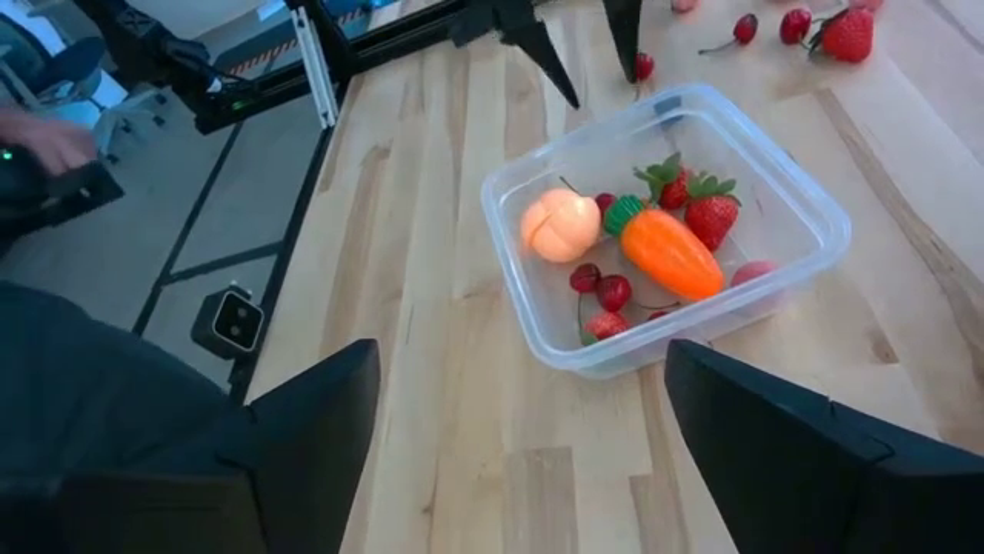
Moving the orange carrot which way, left or right, would make it more off-centre in the picture? -> right
For the orange carrot to come late in a sideways sweep across the picture, which side should the sweep start on, left or right? -> left
